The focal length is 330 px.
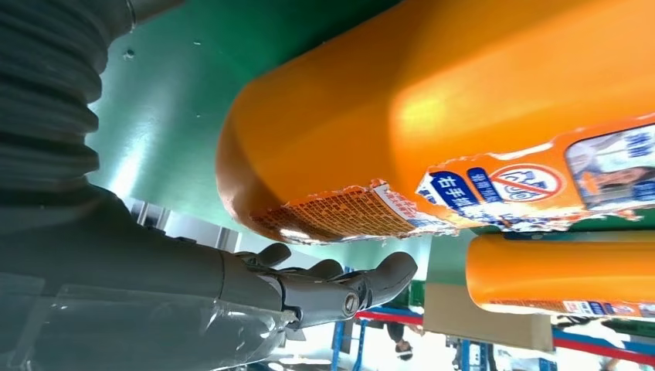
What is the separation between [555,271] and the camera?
0.275 metres

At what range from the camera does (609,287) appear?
25.4 centimetres

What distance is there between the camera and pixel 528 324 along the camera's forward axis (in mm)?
620

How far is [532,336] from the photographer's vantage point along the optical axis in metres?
0.609

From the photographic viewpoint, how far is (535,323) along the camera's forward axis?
61.7 centimetres

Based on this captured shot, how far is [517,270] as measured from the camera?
11.50 inches
